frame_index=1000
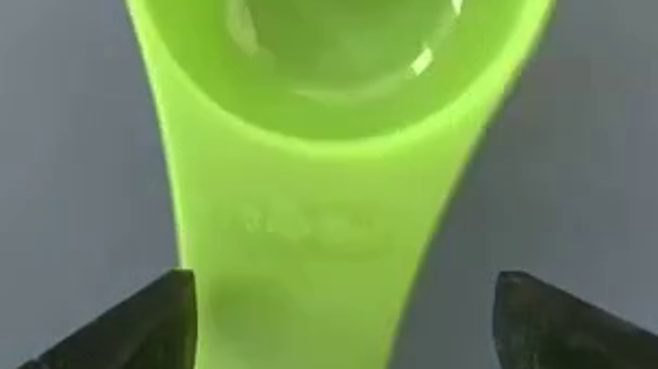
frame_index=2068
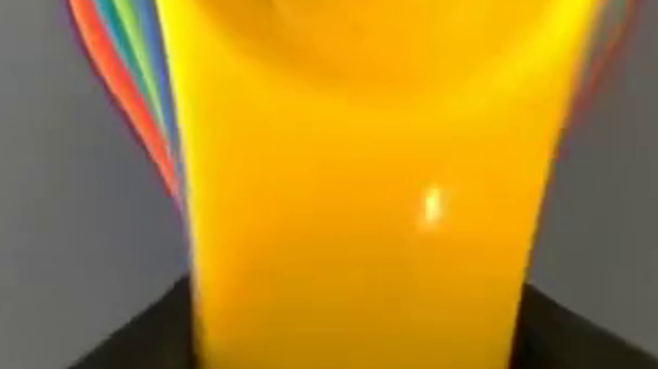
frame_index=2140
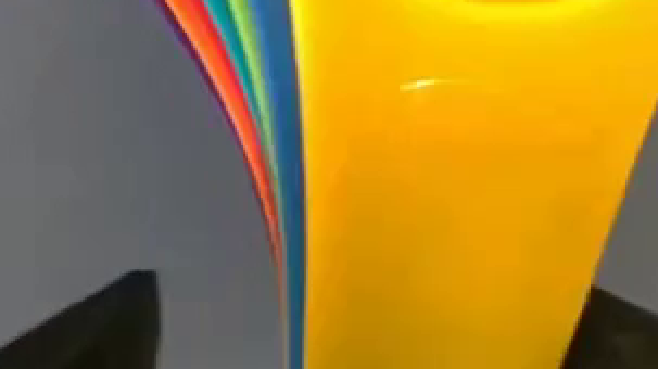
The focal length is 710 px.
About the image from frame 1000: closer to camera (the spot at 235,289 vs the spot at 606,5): spot at 235,289
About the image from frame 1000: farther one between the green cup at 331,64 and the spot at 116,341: green cup at 331,64
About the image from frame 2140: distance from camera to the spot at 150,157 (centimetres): 14.4
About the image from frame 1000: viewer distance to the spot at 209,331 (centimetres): 11.5
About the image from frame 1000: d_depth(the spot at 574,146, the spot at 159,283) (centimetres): 4.7
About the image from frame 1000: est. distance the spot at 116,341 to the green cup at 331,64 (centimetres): 7.0
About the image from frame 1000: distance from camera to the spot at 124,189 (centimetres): 15.1
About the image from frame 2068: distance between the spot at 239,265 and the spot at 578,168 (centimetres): 10.2
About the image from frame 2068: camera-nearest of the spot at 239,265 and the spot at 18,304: spot at 239,265
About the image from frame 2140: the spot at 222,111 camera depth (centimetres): 14.4
